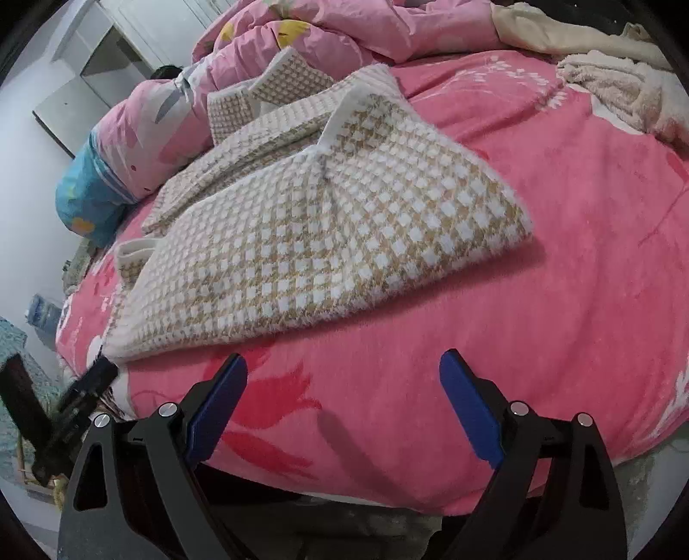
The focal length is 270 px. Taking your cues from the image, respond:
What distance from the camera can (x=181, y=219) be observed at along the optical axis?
24.7cm

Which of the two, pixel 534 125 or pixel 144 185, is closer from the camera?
pixel 534 125

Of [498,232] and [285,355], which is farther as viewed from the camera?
[285,355]

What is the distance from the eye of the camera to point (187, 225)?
0.760 feet

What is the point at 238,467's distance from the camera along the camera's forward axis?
14.8 cm

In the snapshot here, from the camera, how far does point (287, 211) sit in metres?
0.187

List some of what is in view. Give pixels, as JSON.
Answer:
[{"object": "white cabinet", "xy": [86, 78]}]

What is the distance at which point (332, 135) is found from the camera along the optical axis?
209 millimetres

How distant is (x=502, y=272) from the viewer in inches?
5.05

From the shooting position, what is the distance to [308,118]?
0.266 meters

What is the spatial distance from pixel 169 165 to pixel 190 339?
1.826 ft

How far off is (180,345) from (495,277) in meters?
0.240

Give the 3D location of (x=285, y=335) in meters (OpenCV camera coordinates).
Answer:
(-0.037, 0.033, 0.170)

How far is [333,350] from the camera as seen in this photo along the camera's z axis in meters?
0.152

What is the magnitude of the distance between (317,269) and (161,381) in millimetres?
201

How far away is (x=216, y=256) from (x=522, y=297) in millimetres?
212

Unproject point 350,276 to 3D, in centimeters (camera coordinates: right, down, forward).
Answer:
(0.5, -0.5, 15.3)

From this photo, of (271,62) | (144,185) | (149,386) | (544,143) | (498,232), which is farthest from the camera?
(144,185)
